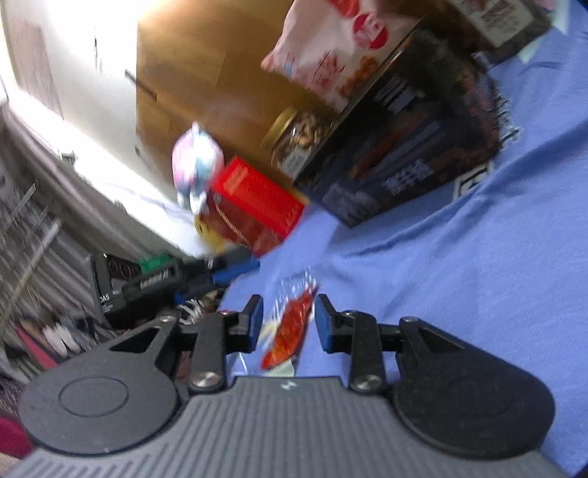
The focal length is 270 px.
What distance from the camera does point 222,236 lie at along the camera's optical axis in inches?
27.34

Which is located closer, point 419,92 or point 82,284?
point 419,92

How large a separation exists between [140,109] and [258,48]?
43.9cm

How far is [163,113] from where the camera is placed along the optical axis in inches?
23.26

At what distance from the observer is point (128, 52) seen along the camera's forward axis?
0.45 metres

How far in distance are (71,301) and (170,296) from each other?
7.479 ft

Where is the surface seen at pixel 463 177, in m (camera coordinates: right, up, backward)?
(0.118, 0.040, -0.154)

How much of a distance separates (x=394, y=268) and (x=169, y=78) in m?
0.58

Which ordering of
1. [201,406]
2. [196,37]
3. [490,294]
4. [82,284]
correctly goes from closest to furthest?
[201,406], [490,294], [196,37], [82,284]

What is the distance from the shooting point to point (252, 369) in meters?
0.29

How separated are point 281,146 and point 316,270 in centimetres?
22.4

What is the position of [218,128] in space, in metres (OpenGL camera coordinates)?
(-0.156, 0.241, -0.569)

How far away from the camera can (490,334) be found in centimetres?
8.1

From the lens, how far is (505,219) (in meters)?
0.10

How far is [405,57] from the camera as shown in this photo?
4.56 inches

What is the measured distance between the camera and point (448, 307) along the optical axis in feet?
0.36

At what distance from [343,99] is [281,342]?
0.977ft

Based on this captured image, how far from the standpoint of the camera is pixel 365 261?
209 millimetres

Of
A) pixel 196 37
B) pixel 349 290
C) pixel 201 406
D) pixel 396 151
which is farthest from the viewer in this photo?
pixel 196 37

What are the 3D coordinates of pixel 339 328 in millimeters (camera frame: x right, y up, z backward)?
(19, -33, -95)

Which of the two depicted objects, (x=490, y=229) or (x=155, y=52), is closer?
(x=490, y=229)

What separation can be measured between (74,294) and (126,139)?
1763 mm

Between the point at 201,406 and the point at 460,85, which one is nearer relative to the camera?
the point at 201,406
